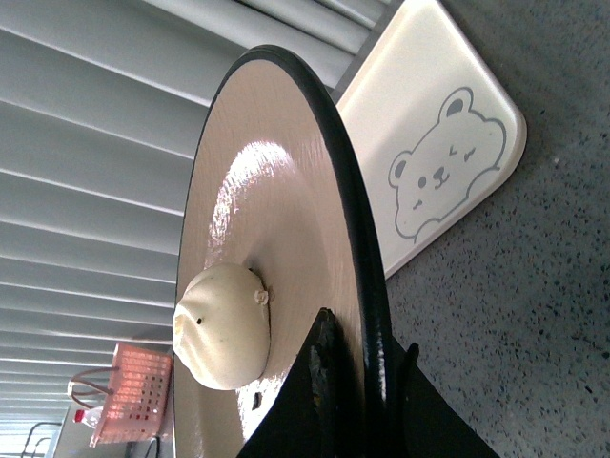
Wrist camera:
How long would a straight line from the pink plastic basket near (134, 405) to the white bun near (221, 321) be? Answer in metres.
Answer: 1.111 meters
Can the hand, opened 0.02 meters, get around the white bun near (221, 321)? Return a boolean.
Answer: false
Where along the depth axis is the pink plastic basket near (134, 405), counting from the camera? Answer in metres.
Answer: 1.064 meters
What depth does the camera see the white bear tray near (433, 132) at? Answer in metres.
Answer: 0.301 meters
